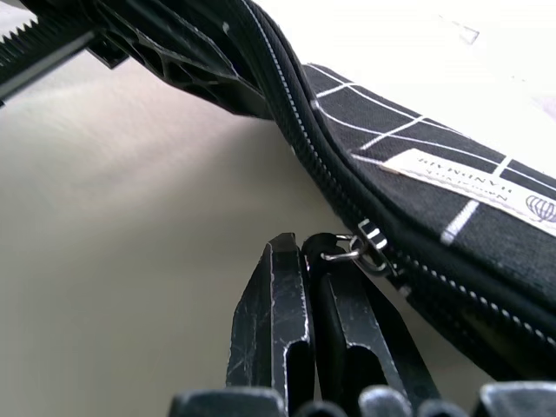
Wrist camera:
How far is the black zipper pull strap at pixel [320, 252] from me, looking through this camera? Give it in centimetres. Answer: Roughly 8.0 centimetres from the viewpoint.
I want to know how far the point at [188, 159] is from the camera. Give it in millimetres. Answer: 159 millimetres from the camera.
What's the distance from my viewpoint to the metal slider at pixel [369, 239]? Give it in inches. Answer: Somewhere near 2.6 inches.
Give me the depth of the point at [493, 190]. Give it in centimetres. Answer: Roughly 7.6 centimetres from the viewpoint.
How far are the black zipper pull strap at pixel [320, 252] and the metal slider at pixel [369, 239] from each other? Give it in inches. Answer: The distance is about 0.7 inches.
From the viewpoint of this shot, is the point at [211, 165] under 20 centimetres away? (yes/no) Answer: Yes.
